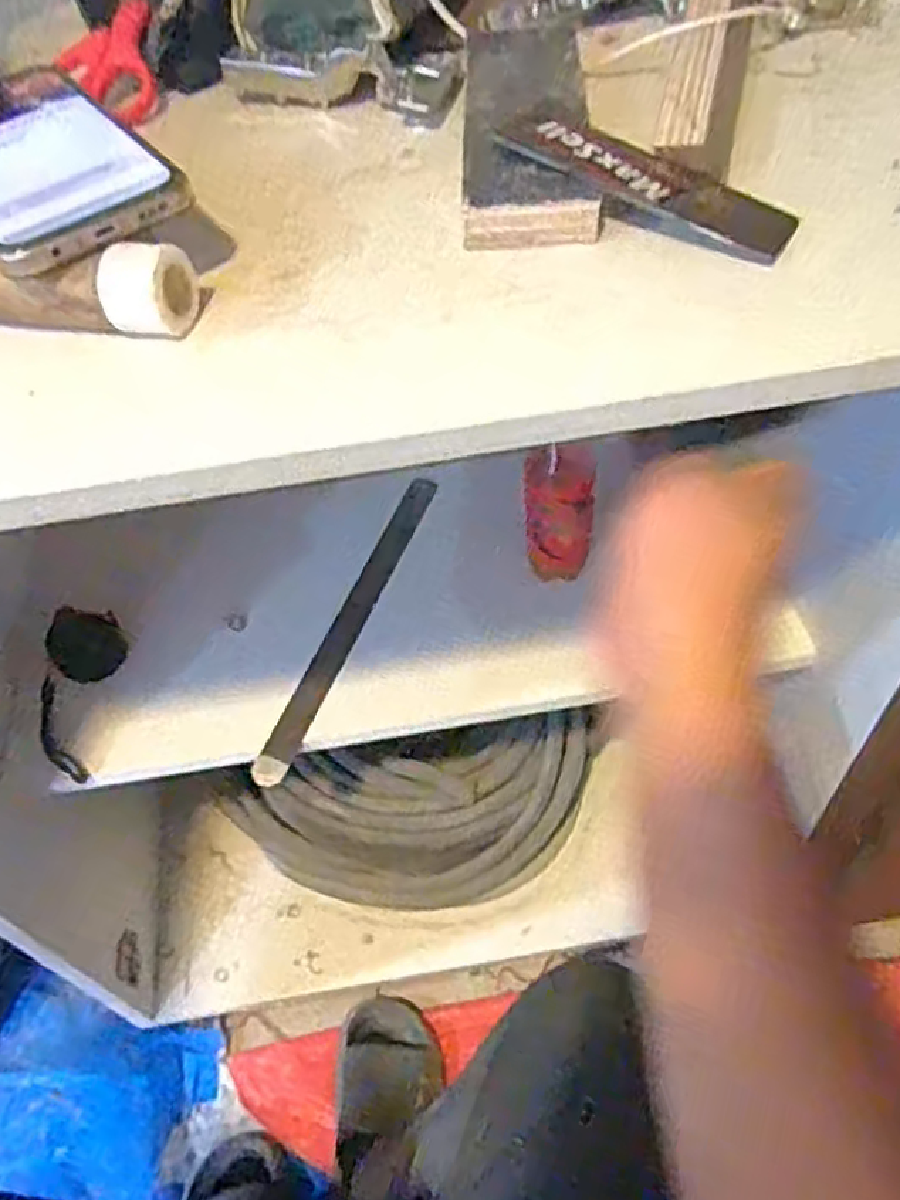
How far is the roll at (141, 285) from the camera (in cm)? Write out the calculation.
Edges: (95, 289), (200, 289)
True span ≈ 4.2 cm
Span in the image = 200 - 95 = 105 px
Focal length ≈ 880 px
Depth = focal length * true span / span in the image = 880 * 4.2 / 105 = 35.2 cm
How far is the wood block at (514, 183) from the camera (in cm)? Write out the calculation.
Edges: (522, 29), (534, 247)
True span ≈ 10.3 cm
Span in the image = sqrt((534 - 522)^2 + (247 - 29)^2) = 218 px
Depth = focal length * true span / span in the image = 880 * 10.3 / 218 = 41.6 cm
